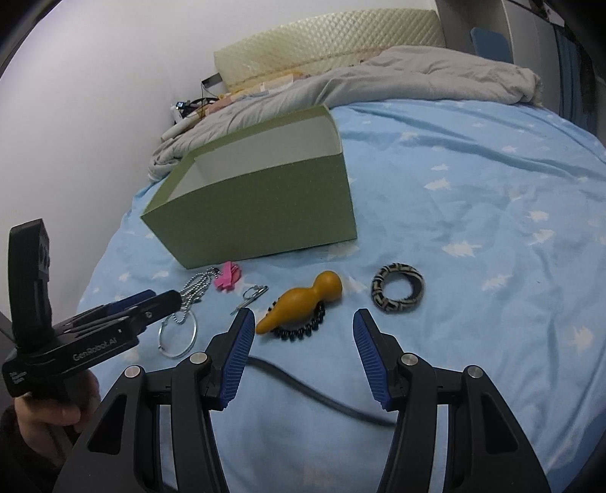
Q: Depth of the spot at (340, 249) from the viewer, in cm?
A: 25.5 centimetres
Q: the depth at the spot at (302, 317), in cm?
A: 19.5 centimetres
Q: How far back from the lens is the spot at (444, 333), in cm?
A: 15.6 centimetres
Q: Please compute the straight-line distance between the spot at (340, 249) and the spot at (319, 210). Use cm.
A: 5.2 centimetres
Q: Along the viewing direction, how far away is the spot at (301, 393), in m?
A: 0.156 metres
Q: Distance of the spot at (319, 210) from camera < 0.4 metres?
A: Yes
